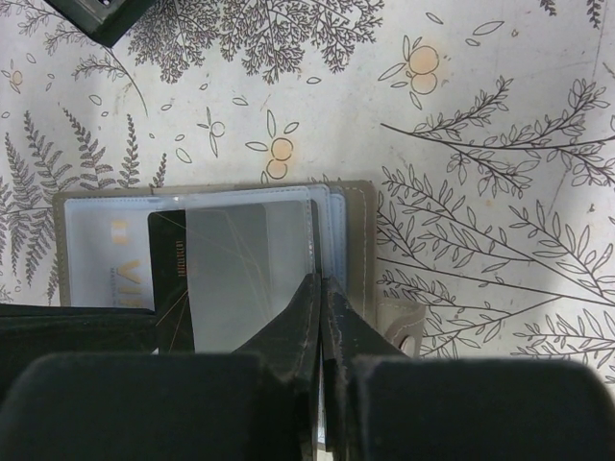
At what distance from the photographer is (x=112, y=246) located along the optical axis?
0.190 m

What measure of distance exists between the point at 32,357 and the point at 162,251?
57 millimetres

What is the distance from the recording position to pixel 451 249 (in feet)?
0.460

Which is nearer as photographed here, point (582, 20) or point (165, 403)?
point (165, 403)

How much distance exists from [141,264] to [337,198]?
0.094 metres

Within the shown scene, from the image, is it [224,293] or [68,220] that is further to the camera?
[68,220]

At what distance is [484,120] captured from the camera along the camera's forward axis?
5.27 inches

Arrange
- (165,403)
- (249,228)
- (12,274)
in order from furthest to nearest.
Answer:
(12,274)
(249,228)
(165,403)

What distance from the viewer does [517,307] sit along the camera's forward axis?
0.435 ft

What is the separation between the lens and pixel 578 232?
124 mm

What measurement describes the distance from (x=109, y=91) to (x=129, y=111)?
1.6cm

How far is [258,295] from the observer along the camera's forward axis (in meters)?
0.162

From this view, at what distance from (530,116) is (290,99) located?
8.5 cm

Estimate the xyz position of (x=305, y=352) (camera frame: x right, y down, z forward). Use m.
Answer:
(0.000, 0.023, 0.079)

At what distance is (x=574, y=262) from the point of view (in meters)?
0.125

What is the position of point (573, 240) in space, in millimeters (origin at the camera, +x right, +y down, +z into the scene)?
(83, 3, 125)

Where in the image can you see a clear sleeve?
(249, 259)

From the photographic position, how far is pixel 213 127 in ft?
0.579
